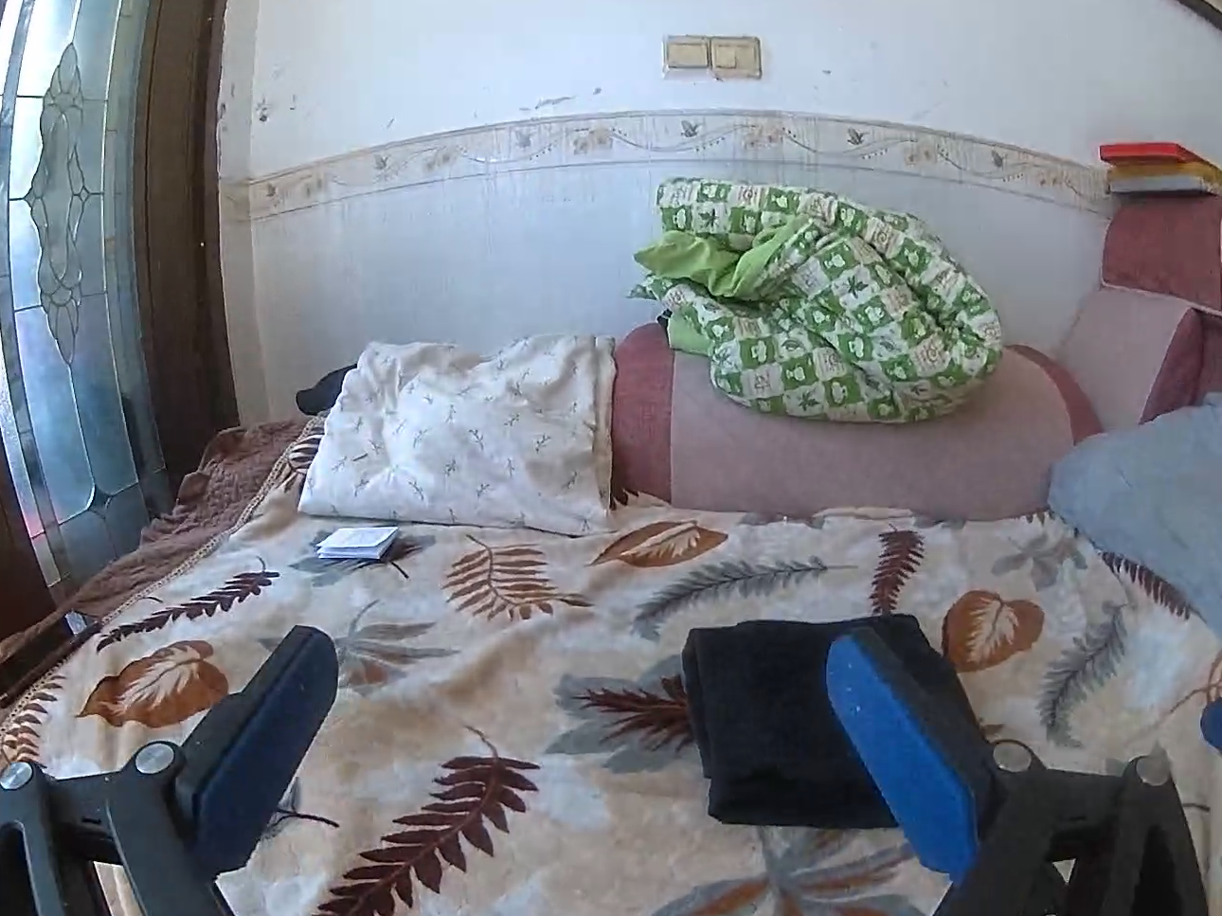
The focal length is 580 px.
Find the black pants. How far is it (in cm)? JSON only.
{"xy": [776, 723], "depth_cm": 30.1}
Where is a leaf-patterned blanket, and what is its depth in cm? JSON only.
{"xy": [492, 675], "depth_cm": 42.2}
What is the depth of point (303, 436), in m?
0.76
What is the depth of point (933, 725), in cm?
7.4
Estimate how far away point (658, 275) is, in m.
0.76
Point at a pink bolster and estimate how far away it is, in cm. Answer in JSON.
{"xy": [823, 458], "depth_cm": 70.7}
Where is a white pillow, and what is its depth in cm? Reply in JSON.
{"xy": [473, 439], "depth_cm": 68.3}
